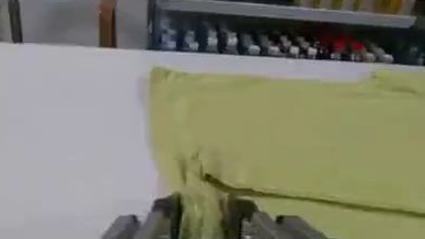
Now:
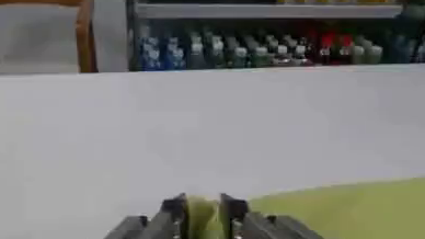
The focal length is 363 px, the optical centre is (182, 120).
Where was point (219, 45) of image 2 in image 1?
[234, 41]
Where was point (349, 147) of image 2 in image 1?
[325, 123]
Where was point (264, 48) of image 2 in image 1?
[277, 48]
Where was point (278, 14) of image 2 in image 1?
[293, 16]
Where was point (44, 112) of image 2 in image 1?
[70, 75]
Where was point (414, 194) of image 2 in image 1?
[369, 160]
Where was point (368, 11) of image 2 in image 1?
[381, 19]
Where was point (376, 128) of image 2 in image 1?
[352, 112]
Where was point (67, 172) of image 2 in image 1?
[87, 120]
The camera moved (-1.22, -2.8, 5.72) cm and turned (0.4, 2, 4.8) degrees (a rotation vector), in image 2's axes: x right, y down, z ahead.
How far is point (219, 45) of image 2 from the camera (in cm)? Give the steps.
Same point in image 1: (234, 41)
Lens distortion: small
Without the rotation = (234, 41) rotated by (-0.4, -2, -4.8) degrees = (214, 40)
Parallax in x = 214 − 219 = -5 px, too small to triangulate
Depth ≈ 119.0 cm
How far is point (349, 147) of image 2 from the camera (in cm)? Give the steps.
Same point in image 1: (325, 123)
Lens distortion: small
Without the rotation = (325, 123) rotated by (-0.4, -2, -4.8) degrees = (310, 114)
Parallax in x = 310 − 349 = -39 px
Pixels from centre = 310 − 182 = 128 px
Depth = (focal length × move right − pixels from centre × move ahead) ÷ parallax = (363 × (-1.22) − 128 × 5.72) ÷ (-39) = (-442.86 − 732.16) ÷ (-39) = -1175.02 ÷ (-39) = 30.1 cm
